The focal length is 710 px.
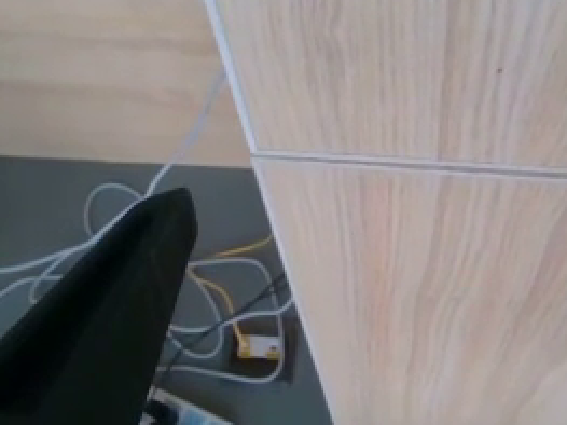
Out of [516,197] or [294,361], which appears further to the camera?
[294,361]

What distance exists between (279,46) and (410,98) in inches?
2.30

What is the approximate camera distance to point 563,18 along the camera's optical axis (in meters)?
0.245

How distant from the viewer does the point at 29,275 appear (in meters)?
1.179

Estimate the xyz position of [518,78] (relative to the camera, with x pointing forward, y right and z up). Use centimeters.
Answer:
(27.7, 9.4, 5.4)

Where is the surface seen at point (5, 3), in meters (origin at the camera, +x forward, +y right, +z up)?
(0.968, -0.330, 0.255)

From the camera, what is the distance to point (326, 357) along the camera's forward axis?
0.620 metres

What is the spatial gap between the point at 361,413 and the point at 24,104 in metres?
0.695

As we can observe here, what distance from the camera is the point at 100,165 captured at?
1251 mm

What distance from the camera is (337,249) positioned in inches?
17.03

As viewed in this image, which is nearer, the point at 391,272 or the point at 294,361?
the point at 391,272

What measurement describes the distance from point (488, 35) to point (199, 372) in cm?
90.2

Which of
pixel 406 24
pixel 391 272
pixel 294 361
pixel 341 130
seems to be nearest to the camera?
pixel 406 24

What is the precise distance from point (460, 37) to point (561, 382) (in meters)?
0.461

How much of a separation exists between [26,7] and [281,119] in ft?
2.435

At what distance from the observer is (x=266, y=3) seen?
0.876 feet

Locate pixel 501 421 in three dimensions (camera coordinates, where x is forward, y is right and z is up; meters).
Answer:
(0.762, 0.242, -0.234)

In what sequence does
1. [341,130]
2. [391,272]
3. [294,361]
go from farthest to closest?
[294,361]
[391,272]
[341,130]

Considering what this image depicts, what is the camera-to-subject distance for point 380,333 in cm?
55.6

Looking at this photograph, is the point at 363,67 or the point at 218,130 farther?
the point at 218,130

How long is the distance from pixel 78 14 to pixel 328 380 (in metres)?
0.570

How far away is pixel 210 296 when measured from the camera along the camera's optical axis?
44.41 inches

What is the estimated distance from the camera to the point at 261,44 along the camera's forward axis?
0.938ft
